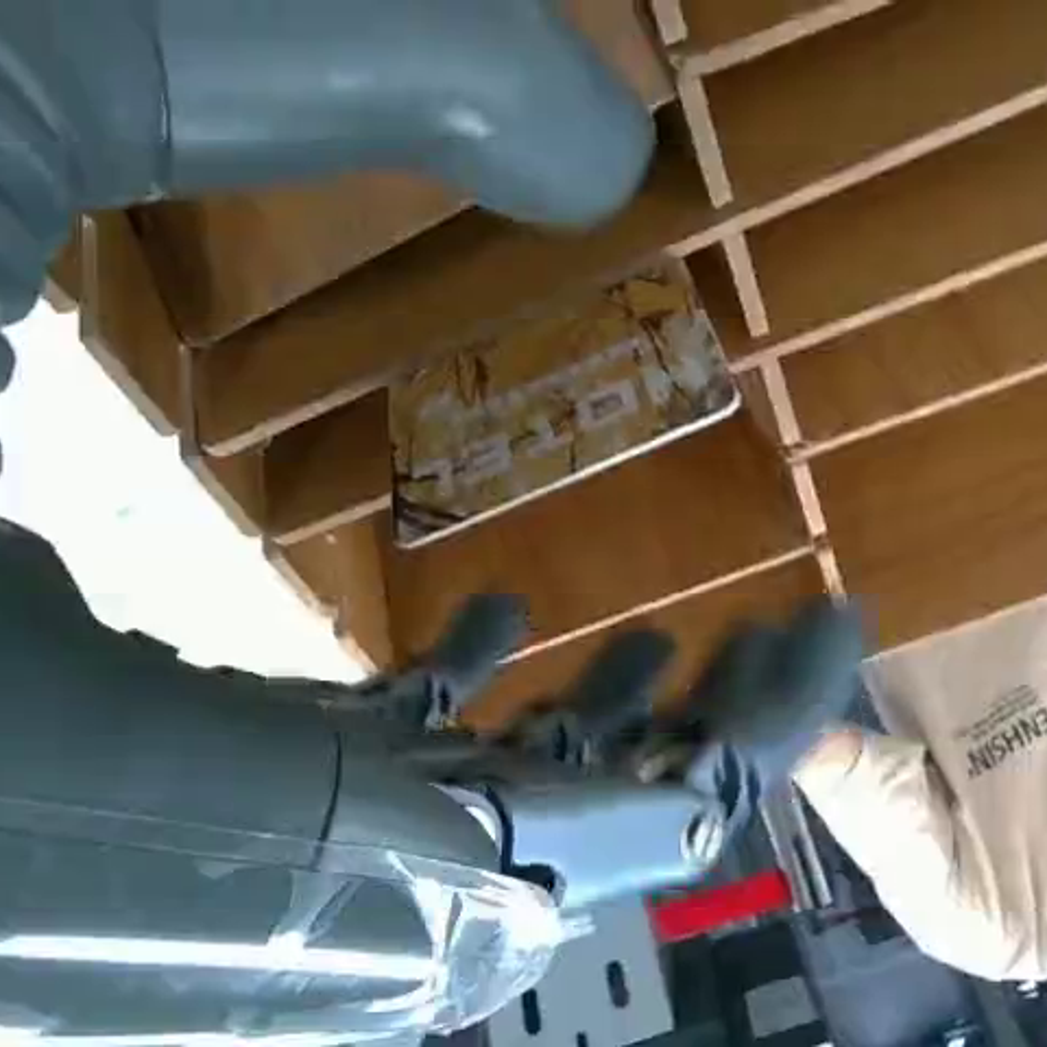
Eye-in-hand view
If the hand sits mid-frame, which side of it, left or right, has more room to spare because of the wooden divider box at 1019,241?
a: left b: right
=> a
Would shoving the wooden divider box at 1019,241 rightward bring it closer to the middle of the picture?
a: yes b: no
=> b
